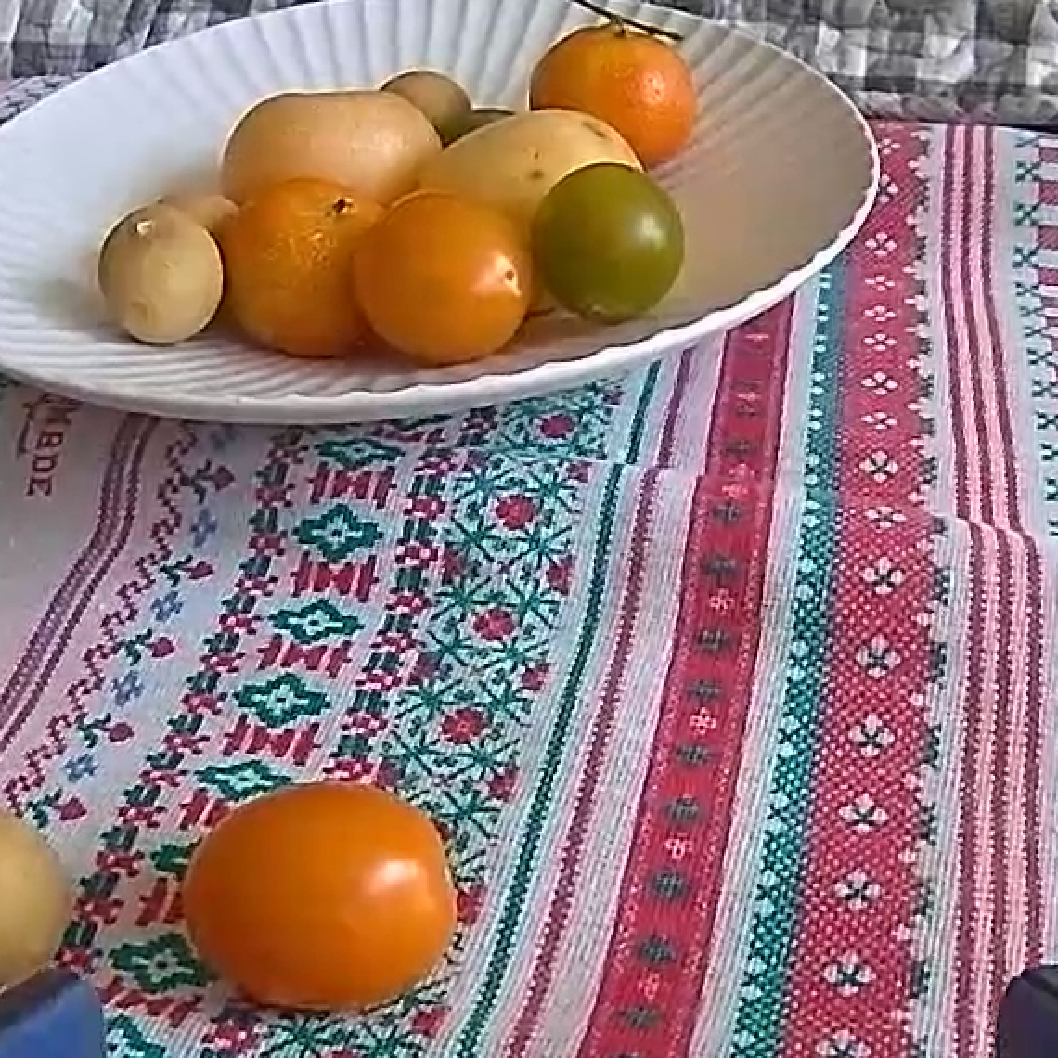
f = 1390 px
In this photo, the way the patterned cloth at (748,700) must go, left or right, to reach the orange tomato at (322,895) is left.
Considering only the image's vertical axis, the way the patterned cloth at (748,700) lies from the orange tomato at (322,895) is up.
